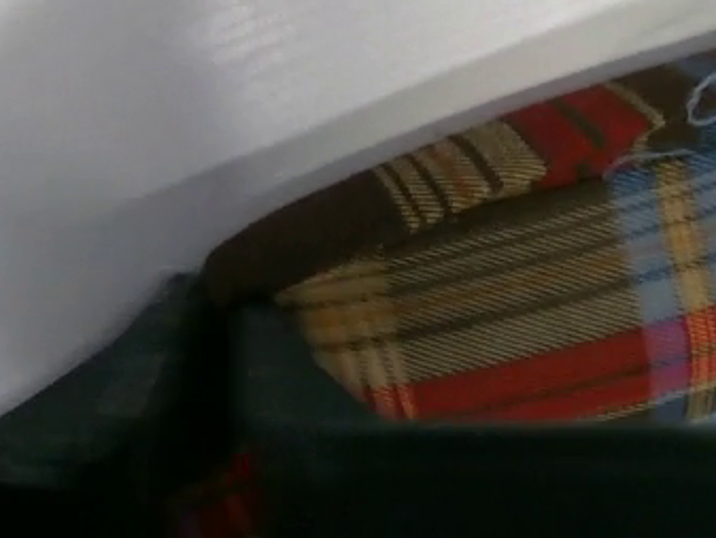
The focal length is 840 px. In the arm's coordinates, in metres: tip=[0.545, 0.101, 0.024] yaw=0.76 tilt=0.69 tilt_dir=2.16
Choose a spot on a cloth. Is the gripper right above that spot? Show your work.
Cloth: at (708, 249)
Spot straight below the gripper: (214, 298)
Offset right in the picture ≈ 0.085 m
Offset up in the picture ≈ 0.011 m
Picture right, in the arm's axes = (cos(yaw), sin(yaw)) = (cos(0.76), sin(0.76)) = (0.725, 0.689)
Picture up, in the arm's axes = (-sin(yaw), cos(yaw)) = (-0.689, 0.725)
Move = offset right × picture right + offset up × picture up = 0.085 × (0.725, 0.689) + 0.011 × (-0.689, 0.725) = (0.054, 0.067) m
Target = tip + move = (0.545, 0.101) + (0.054, 0.067) = (0.599, 0.168) m
Distance to move = √(0.054² + 0.067²) = 0.086 m
Lined up (within 0.02 m)? 0.086 ≥ 0.02, so no
